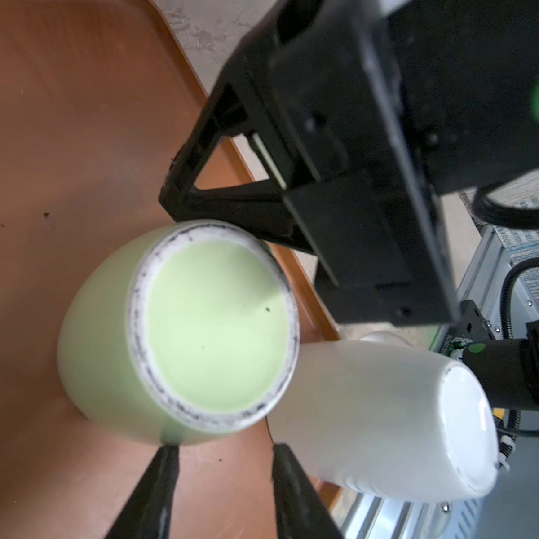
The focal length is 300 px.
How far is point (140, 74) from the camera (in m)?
0.23
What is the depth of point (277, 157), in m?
0.08
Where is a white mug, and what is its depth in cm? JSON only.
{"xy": [371, 419], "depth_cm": 14.7}
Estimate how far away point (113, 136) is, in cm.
20.1
